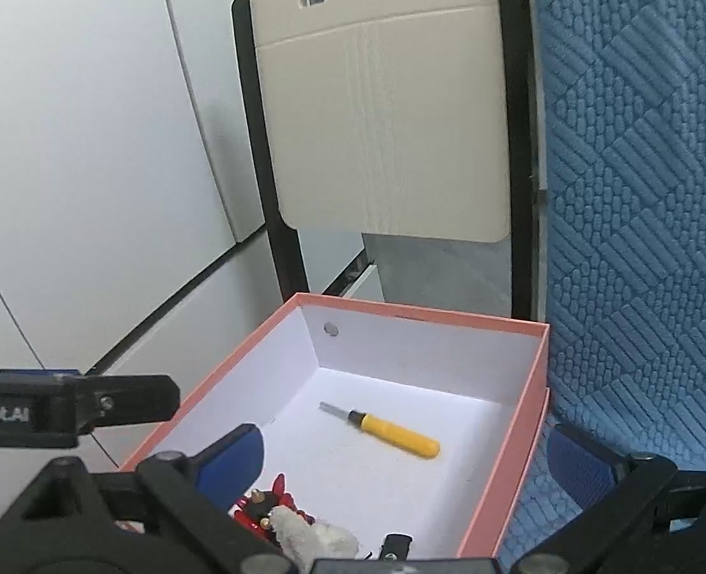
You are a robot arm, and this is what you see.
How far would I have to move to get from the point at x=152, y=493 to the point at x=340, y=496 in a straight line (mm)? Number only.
472
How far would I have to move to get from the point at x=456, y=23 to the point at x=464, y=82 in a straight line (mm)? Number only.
57
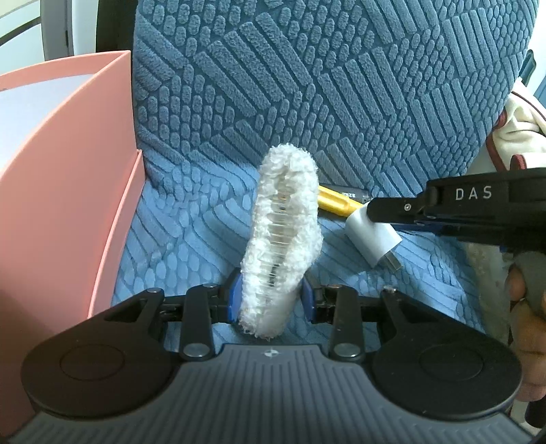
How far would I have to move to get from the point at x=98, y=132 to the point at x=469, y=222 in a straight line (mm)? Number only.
211
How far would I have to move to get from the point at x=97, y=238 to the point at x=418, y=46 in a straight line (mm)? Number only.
277
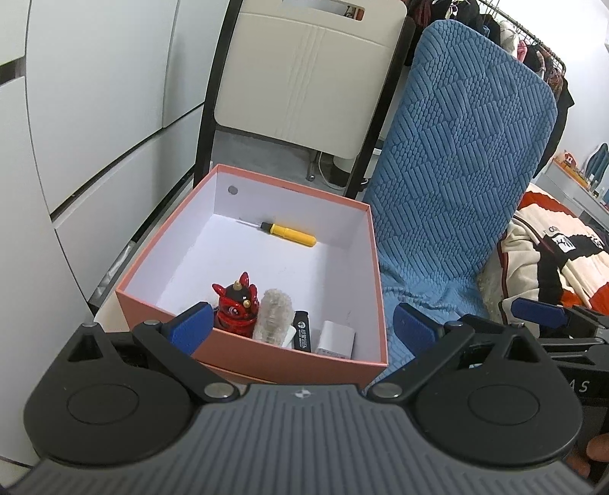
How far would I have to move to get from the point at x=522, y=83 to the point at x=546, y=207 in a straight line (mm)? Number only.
524
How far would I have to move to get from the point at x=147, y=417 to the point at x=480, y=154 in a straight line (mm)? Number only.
642
